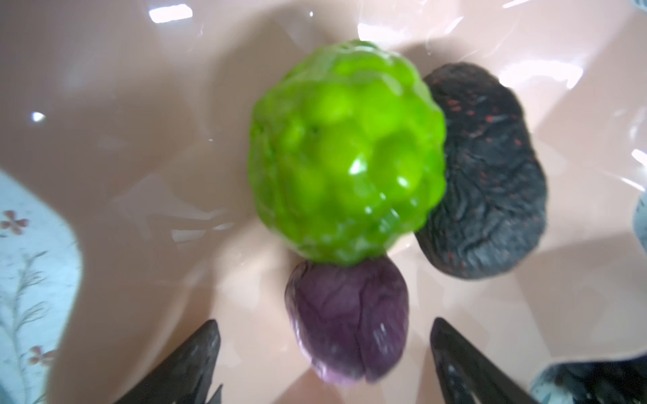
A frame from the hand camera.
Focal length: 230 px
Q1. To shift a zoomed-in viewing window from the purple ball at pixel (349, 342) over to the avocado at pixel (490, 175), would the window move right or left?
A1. Right

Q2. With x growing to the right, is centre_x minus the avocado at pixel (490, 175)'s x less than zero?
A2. Yes

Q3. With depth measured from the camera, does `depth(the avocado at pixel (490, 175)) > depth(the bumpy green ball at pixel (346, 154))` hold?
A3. Yes

